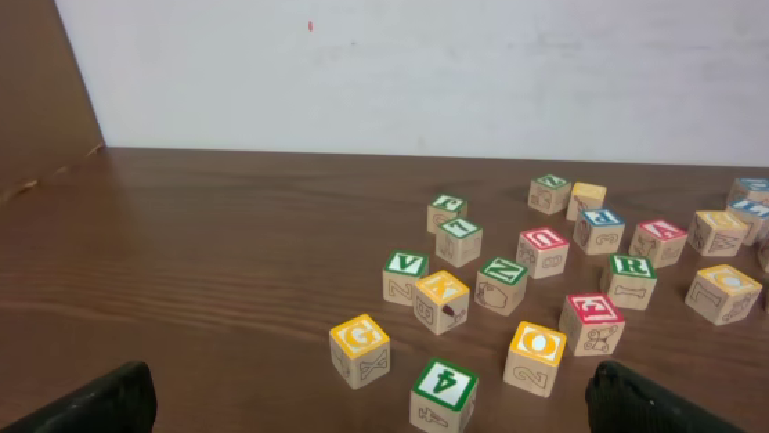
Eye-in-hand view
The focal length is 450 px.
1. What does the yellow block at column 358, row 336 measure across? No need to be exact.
0.03 metres
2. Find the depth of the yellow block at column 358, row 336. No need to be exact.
0.29 metres
